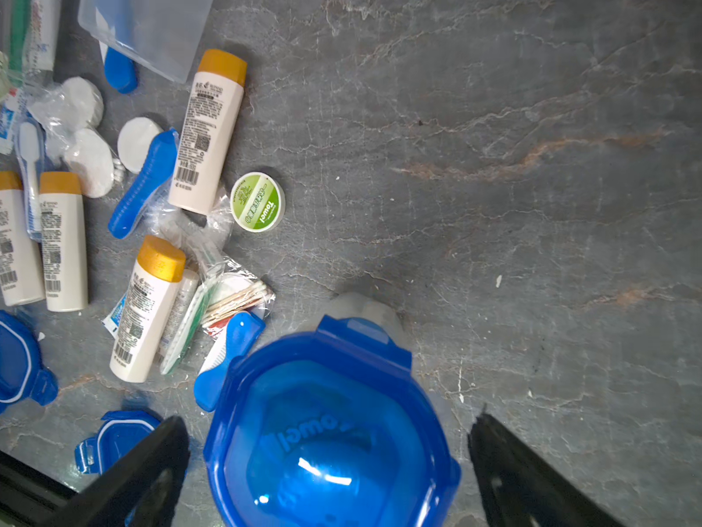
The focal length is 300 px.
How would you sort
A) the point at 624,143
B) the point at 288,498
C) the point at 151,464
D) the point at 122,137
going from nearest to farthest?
the point at 151,464, the point at 288,498, the point at 624,143, the point at 122,137

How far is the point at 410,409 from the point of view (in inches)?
3.79

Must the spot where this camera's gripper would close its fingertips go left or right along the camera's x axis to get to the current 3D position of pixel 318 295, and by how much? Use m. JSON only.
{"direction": "left", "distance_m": 0.022}

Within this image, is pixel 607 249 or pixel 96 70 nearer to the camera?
pixel 607 249

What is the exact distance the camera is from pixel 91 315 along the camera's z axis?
273mm

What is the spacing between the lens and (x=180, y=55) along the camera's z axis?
0.23m

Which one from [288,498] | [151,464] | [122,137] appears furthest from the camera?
[122,137]

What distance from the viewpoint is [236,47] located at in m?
0.24

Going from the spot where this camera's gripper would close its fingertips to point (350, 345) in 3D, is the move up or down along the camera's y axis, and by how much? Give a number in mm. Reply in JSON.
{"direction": "up", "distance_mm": 23}

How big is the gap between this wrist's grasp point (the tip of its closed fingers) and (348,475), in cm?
1.5

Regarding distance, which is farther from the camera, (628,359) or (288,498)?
(628,359)

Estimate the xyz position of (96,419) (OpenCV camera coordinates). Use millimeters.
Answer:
(-258, 147, 280)

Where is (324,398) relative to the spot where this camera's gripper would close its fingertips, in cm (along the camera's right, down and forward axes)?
(-0.3, -0.9, 0.2)

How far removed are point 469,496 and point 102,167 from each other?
409mm

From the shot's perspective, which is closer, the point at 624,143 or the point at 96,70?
the point at 624,143

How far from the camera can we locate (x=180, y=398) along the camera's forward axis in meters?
0.27

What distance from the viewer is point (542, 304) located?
227 millimetres

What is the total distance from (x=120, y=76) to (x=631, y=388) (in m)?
0.47

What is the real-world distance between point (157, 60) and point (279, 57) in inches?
3.62

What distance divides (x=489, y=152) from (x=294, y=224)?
0.16m

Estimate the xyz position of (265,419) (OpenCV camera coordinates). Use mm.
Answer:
(-30, 50, 100)

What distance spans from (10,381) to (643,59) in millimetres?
613

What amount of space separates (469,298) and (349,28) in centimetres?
21.8

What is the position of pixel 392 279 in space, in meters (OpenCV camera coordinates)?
(0.032, 0.012, 0.239)

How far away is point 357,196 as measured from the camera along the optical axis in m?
0.24

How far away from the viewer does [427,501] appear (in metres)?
0.10

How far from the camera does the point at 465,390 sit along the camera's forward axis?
237 mm
